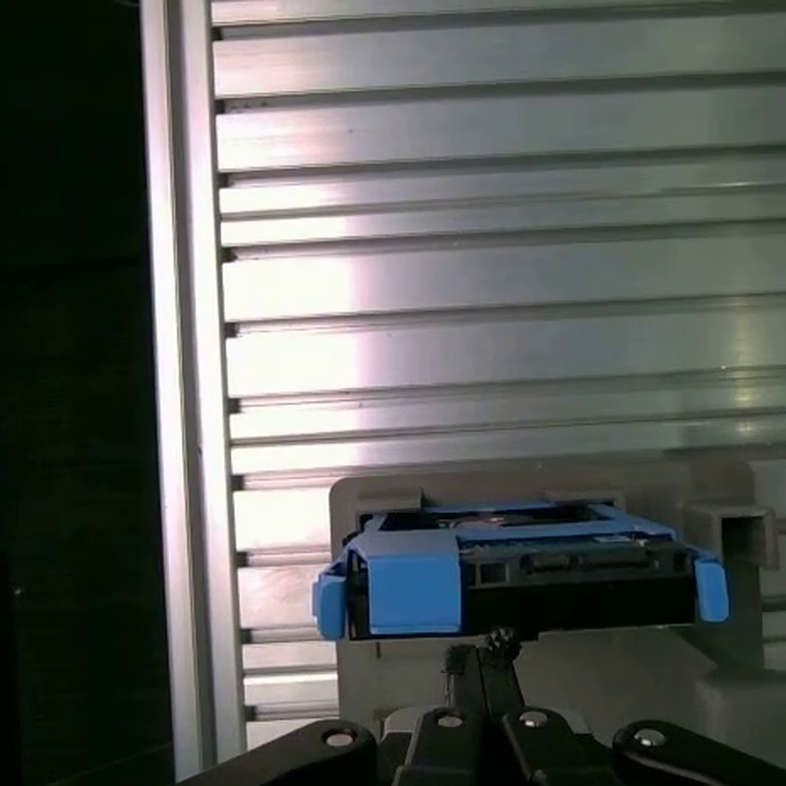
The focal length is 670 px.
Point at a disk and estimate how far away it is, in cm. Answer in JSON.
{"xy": [515, 576], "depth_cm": 19.2}
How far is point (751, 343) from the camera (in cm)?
35.0
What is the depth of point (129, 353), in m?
1.157
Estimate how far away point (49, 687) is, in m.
1.140
